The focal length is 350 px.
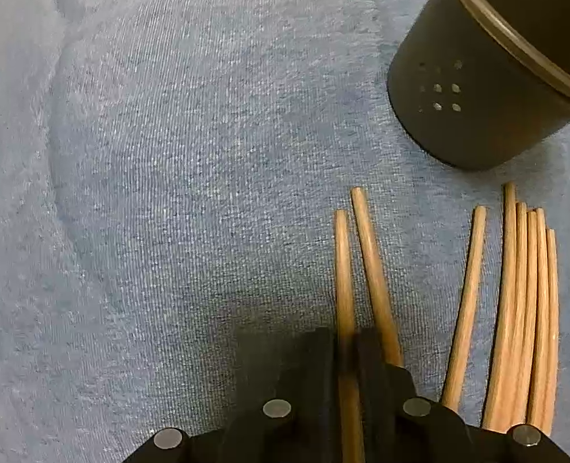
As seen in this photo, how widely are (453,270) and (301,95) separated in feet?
0.334

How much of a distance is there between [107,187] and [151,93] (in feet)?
0.154

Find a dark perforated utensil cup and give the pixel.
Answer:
[508, 54]

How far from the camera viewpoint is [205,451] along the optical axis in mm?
67

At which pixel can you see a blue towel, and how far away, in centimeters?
[162, 164], 14.1 centimeters

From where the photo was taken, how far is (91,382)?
0.122m

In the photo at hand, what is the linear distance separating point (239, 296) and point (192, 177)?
51 millimetres

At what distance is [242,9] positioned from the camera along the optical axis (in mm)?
158

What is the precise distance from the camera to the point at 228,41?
15.4 cm

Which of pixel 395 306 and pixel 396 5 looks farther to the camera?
pixel 396 5

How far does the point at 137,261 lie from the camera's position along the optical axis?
0.133 metres

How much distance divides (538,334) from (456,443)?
10.6 centimetres

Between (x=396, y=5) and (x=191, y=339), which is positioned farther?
(x=396, y=5)

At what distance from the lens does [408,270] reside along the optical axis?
13.5 cm

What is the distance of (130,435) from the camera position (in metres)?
0.119

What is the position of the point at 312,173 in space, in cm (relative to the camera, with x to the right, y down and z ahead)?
(1.1, -2.4, 14.4)

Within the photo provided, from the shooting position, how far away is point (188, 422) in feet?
0.401

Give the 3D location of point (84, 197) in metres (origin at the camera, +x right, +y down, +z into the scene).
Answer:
(-0.088, -0.015, 0.136)

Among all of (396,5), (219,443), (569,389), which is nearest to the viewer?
(219,443)
